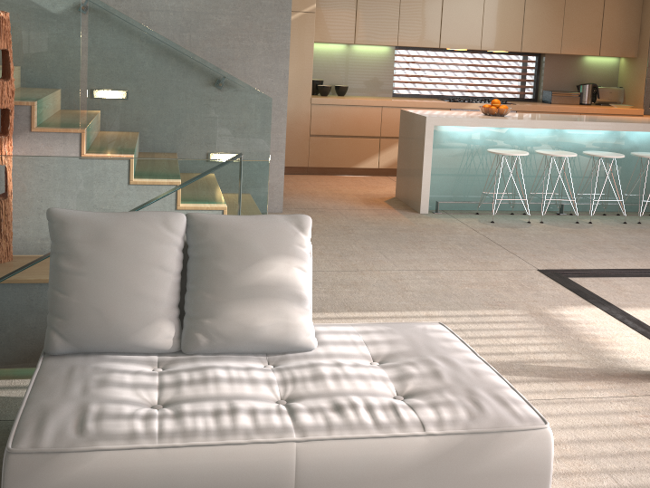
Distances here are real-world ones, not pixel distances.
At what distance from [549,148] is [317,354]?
212 inches

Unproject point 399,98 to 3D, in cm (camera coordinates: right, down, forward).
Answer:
(92, -178, 968)

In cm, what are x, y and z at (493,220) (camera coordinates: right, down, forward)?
(153, -22, 730)

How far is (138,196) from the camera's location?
3.45 meters

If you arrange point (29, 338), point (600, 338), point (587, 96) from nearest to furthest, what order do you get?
1. point (29, 338)
2. point (600, 338)
3. point (587, 96)

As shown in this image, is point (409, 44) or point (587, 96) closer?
point (409, 44)

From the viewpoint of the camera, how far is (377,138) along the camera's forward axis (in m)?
9.30

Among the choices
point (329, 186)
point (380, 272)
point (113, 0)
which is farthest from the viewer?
point (329, 186)

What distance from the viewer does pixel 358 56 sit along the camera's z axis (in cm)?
961

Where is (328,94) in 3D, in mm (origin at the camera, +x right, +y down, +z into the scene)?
(39, -1761, 9335)

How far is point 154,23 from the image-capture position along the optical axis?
6.53 meters

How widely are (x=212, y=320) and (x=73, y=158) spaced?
3.41 feet

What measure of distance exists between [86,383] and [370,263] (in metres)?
3.29

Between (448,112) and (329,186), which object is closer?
(448,112)

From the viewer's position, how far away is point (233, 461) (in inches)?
91.0

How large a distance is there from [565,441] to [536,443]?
0.87 m

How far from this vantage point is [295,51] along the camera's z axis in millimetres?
8834

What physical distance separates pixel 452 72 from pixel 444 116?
2941mm

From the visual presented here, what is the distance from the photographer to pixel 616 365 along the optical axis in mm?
4089

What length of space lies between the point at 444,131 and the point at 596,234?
161 cm

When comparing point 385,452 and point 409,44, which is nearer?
point 385,452

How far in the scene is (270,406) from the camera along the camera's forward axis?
2.52 m

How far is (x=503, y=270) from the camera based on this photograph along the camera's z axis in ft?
18.6
